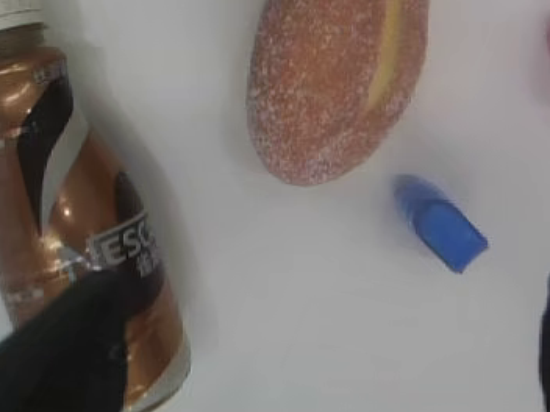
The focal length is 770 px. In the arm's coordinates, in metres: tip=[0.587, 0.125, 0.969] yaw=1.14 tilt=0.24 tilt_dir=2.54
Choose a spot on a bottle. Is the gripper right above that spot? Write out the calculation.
Bottle: at (66, 217)
Spot straight below the gripper: (309, 154)
Error right in the picture ≈ -0.085 m
Error up in the picture ≈ -0.023 m
Picture right, in the arm's axes = (cos(yaw), sin(yaw)) = (cos(1.14), sin(1.14)) = (0.418, 0.909)
Picture up, in the arm's axes = (-sin(yaw), cos(yaw)) = (-0.909, 0.418)
Move = error right × picture right + error up × picture up = -0.085 × (0.418, 0.909) + (-0.023) × (-0.909, 0.418) = (-0.015, -0.087) m
Target = tip + move = (0.587, 0.125) + (-0.015, -0.087) = (0.572, 0.038) m
Length of the move = √((-0.015)² + (-0.087)²) = 0.088 m
Lined up (within 0.02 m)? 0.088 ≥ 0.02, so no
